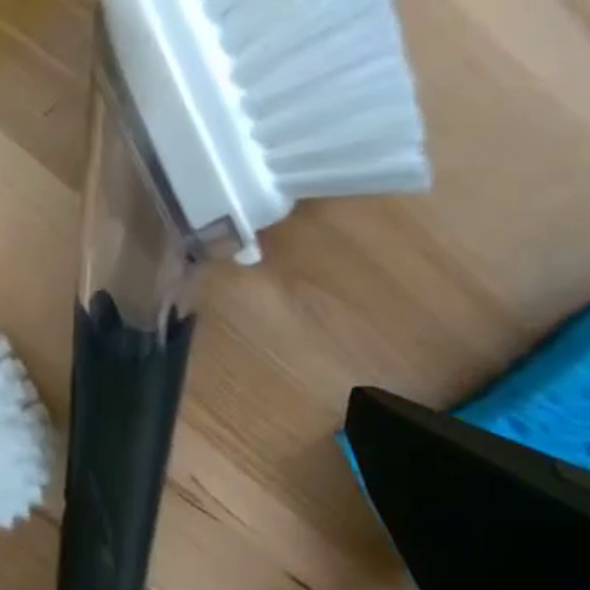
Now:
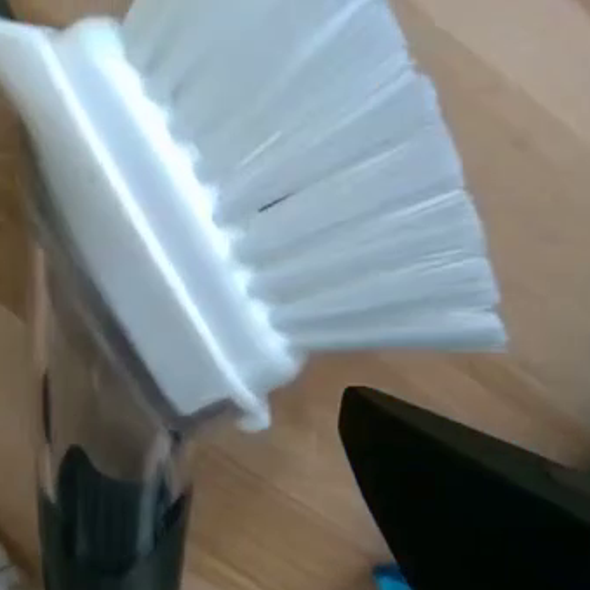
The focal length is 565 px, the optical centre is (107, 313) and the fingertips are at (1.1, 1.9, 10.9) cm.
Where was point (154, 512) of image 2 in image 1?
[166, 324]
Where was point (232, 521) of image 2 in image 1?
[223, 378]
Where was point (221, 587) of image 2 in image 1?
[208, 438]
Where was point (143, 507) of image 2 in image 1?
[159, 320]
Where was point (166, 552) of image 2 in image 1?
[171, 356]
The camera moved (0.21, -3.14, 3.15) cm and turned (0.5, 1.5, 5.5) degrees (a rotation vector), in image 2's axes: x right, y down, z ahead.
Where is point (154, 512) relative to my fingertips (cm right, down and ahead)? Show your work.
In image 1: (166, 324)
Lens distortion: small
With the camera's turn undone = (166, 324) rotated by (-0.5, -1.5, -5.5) degrees = (152, 324)
Disparity in y = 324 - 512 = -188 px
Pixels from centre = 324 - 313 = 11 px
Depth = (focal length · move down - pixels from centre · move ahead) / disparity = (565 · (-3.14) - 11 · 3.15) / (-188) = (-1774.1 - 34.65) / (-188) = -1808.75 / (-188) = 9.6 cm
Right of the camera = (x - centre x) · depth / focal length = (154 - 107) · 9.6 / 565 = 0.8 cm
Down from the camera = (y - centre y) · depth / focal length = (512 - 313) · 9.6 / 565 = 3.4 cm
From the fingertips = (right, down, depth) - fingertips = (0.8, 3.4, 9.6) - (1.1, 1.9, 10.9) = (-0.3, 1.5, -1.3) cm
Would the fingertips close on that exact spot? yes
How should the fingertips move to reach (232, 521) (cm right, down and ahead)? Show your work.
In image 1: (223, 378)
Lens distortion: small
With the camera's turn undone = (223, 378) rotated by (-0.5, -1.5, -5.5) degrees = (214, 372)
Disparity in y = 372 - 521 = -149 px
Pixels from centre = 372 - 313 = 59 px
Depth = (focal length · move down - pixels from centre · move ahead) / disparity = (565 · (-3.14) - 59 · 3.15) / (-149) = (-1774.1 - 185.85) / (-149) = -1959.95 / (-149) = 13.2 cm
Right of the camera = (x - centre x) · depth / focal length = (232 - 107) · 13.2 / 565 = 2.9 cm
Down from the camera = (y - centre y) · depth / focal length = (521 - 313) · 13.2 / 565 = 4.9 cm
From the fingertips = (right, down, depth) - fingertips = (2.9, 4.9, 13.2) - (1.1, 1.9, 10.9) = (1.8, 3.0, 2.3) cm
Would the fingertips close on that exact spot? no
